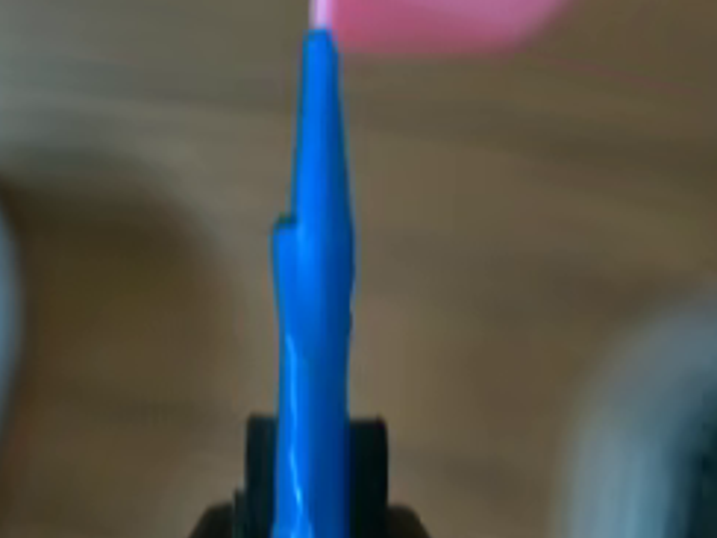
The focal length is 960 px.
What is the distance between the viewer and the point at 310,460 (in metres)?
0.081

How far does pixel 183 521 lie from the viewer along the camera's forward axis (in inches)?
10.83

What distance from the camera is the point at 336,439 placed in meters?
0.082

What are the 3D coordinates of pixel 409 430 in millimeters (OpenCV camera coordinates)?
(14, 46, 277)

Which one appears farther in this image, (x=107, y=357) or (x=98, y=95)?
(x=98, y=95)

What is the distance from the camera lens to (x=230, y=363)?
28.7 centimetres

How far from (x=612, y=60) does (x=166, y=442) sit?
0.182 metres

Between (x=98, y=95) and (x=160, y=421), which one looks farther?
(x=98, y=95)

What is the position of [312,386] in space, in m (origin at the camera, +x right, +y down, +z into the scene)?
(-0.004, 0.010, 0.084)

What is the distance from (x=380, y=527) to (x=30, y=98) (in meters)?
0.273

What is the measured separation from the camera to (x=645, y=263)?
0.931 feet

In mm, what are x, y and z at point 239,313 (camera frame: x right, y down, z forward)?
(-37, 13, 291)

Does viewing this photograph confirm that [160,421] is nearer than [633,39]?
Yes

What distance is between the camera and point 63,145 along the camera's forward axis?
1.027ft

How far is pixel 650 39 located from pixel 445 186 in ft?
0.270

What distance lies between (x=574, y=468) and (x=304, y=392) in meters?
0.202

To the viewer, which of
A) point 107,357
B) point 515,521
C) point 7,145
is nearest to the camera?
point 515,521

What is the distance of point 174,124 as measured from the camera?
0.311 m

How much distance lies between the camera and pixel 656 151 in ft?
0.962

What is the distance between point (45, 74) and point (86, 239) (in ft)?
0.210

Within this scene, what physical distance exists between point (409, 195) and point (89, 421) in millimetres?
119

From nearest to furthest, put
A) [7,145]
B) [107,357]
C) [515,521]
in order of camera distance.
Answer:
[515,521]
[107,357]
[7,145]

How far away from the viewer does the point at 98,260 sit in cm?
30.0
